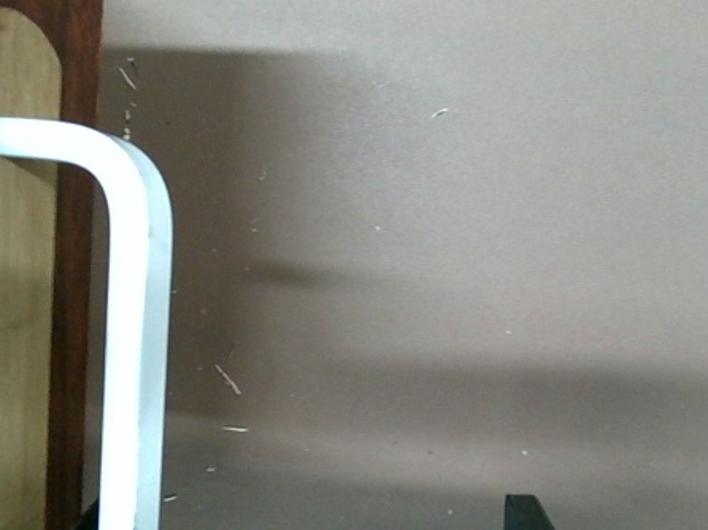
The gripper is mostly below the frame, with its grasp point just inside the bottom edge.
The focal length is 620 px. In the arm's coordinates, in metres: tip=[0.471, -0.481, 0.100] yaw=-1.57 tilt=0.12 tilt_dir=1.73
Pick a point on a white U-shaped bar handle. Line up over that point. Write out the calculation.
White U-shaped bar handle: pixel (130, 181)
Spot straight below the gripper: (369, 389)
Offset right in the picture ≈ -0.024 m
Offset up in the picture ≈ 0.085 m
Picture right, in the arm's axes = (cos(yaw), sin(yaw)) = (cos(-1.57), sin(-1.57)) = (0.001, -1.000)
Picture up, in the arm's axes = (-sin(yaw), cos(yaw)) = (1.000, 0.001)
Move = offset right × picture right + offset up × picture up = -0.024 × (0.001, -1.000) + 0.085 × (1.000, 0.001) = (0.085, 0.024) m
New position = tip + move = (0.471, -0.481) + (0.085, 0.024) = (0.556, -0.457) m
Distance to move = √(0.085² + 0.024²) = 0.088 m
Lined up before moving (within 0.02 m)? 0.088 ≥ 0.02, so no
